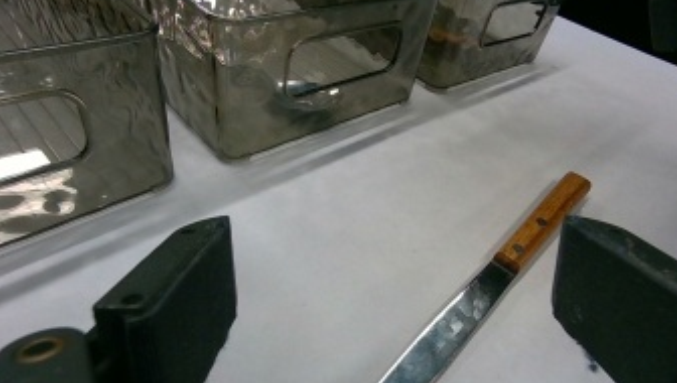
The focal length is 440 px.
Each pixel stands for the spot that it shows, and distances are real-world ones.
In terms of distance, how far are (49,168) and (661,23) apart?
231mm

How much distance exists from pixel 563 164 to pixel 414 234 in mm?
136

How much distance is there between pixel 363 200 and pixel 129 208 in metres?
0.11

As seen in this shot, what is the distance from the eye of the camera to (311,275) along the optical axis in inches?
7.35

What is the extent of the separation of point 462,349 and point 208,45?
0.17m

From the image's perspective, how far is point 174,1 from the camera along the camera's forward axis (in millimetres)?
207

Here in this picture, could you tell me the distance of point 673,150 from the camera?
0.32 meters

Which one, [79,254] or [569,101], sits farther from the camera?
[569,101]

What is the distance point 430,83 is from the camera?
33.2 centimetres

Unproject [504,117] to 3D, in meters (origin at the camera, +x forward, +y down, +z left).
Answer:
(0.318, -0.054, -0.122)

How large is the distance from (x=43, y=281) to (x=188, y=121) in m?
0.11

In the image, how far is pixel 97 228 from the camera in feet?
0.62

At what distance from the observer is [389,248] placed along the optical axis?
8.03 inches

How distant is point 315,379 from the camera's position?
152mm

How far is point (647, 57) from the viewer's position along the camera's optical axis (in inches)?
18.47

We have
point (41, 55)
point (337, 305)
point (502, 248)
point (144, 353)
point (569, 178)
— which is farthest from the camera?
point (569, 178)

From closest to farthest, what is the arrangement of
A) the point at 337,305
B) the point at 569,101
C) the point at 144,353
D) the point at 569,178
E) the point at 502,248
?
the point at 144,353 < the point at 337,305 < the point at 502,248 < the point at 569,178 < the point at 569,101

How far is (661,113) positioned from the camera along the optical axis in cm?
36.3

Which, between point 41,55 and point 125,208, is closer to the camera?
point 41,55

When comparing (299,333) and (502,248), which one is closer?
(299,333)

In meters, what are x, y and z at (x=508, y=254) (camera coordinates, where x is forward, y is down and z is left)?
(0.197, 0.029, -0.079)

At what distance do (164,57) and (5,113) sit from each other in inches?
3.33

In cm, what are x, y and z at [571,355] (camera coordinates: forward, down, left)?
(17.1, 6.7, -9.6)
